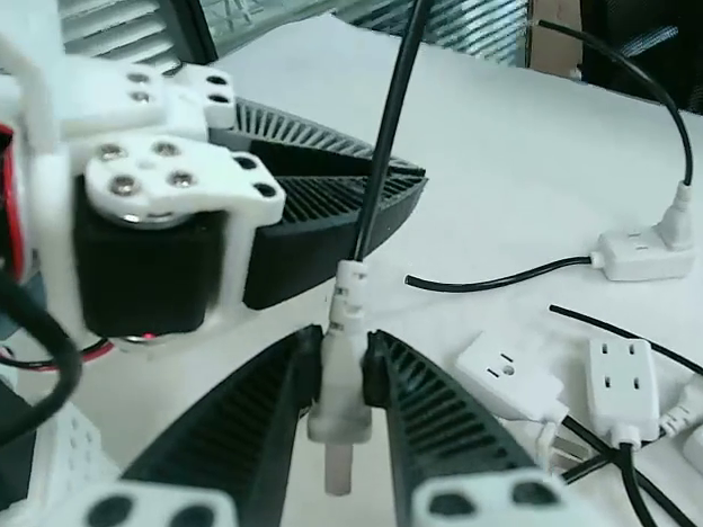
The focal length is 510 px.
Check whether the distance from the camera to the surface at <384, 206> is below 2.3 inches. Nope.
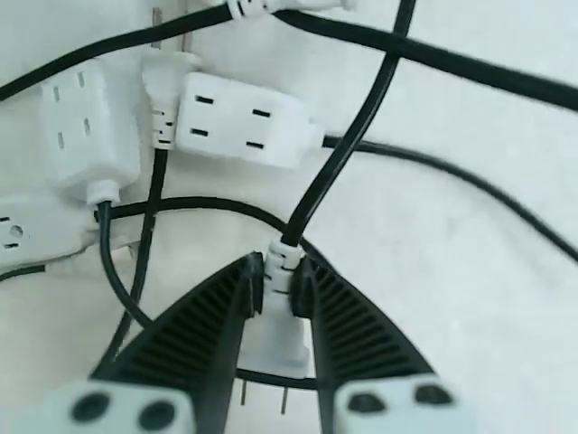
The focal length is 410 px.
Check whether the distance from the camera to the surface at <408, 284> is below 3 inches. Nope.
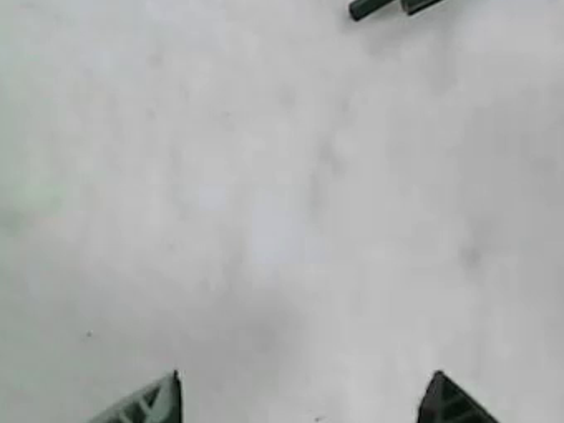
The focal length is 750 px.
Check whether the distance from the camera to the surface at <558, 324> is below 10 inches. Yep.
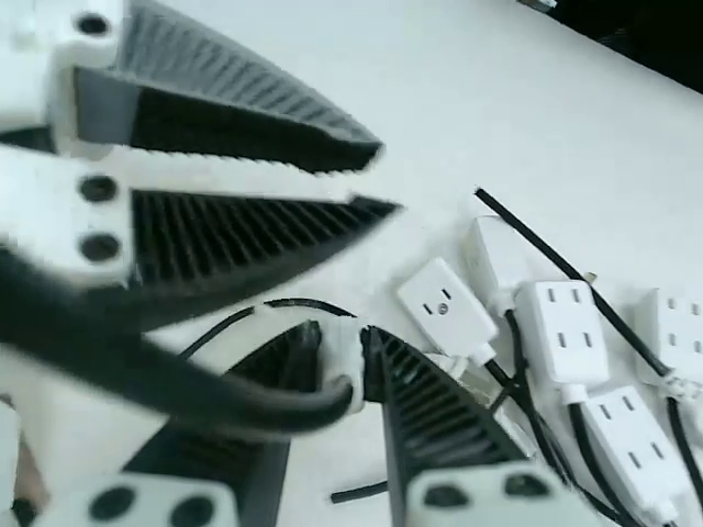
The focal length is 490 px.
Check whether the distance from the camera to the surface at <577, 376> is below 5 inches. Nope.
